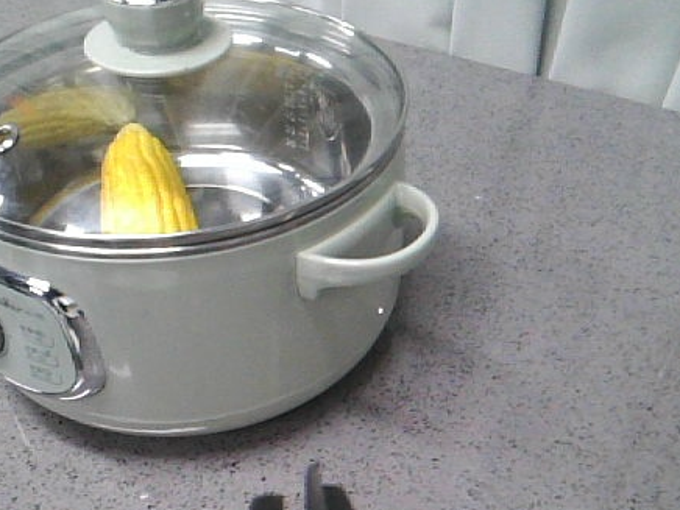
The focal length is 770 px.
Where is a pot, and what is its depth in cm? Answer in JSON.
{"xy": [209, 328], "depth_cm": 33.1}
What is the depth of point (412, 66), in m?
0.71
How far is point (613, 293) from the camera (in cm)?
48.1
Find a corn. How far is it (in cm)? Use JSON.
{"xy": [144, 195], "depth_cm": 40.3}
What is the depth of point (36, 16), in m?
0.81
